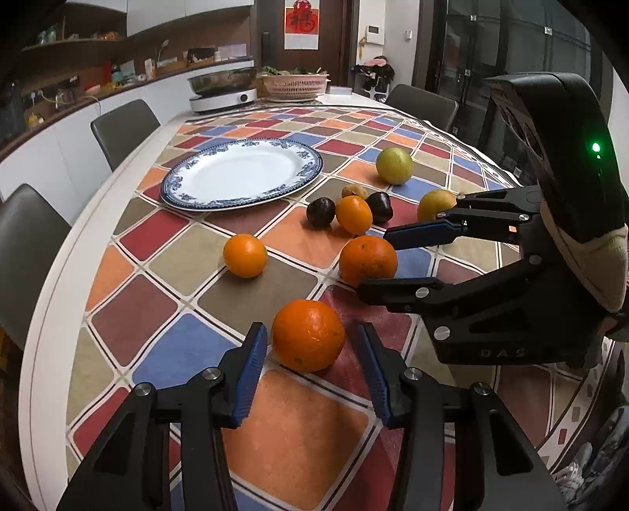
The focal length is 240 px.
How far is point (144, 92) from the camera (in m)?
1.113
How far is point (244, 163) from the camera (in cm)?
31.6
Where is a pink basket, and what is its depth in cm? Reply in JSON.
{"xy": [295, 85], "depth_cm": 62.6}
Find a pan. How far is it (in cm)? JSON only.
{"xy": [224, 81], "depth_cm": 57.4}
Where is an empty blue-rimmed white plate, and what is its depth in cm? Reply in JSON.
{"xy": [244, 173], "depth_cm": 29.6}
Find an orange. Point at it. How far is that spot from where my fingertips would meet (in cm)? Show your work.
Where the fingertips would meet: pixel (311, 330), depth ≈ 13.1 cm
Orange: pixel (308, 335), depth ≈ 11.5 cm
Ahead = object depth - fingertip depth = 11.5 - 13.1 = -1.6 cm
Right of the fingertips ≈ -0.2 cm
Down from the fingertips ≈ -0.2 cm
Straight-line distance = sqrt(ahead^2 + right^2 + down^2) = sqrt((-1.6)^2 + (-0.2)^2 + (-0.2)^2) = 1.6 cm
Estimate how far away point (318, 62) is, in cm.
174.9
